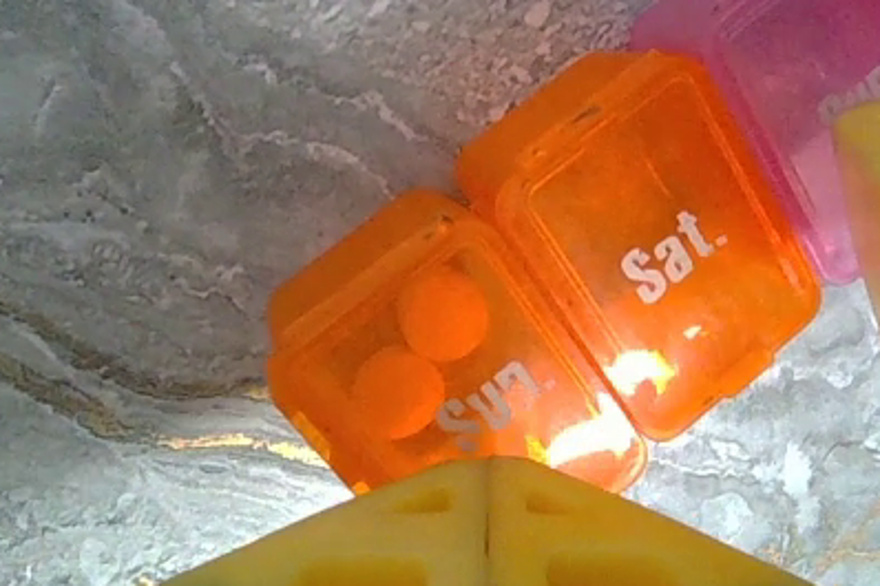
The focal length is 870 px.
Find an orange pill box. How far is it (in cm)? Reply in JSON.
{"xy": [622, 182], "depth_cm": 9.4}
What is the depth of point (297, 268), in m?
0.108
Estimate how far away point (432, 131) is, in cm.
11.1
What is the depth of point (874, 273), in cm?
8.7
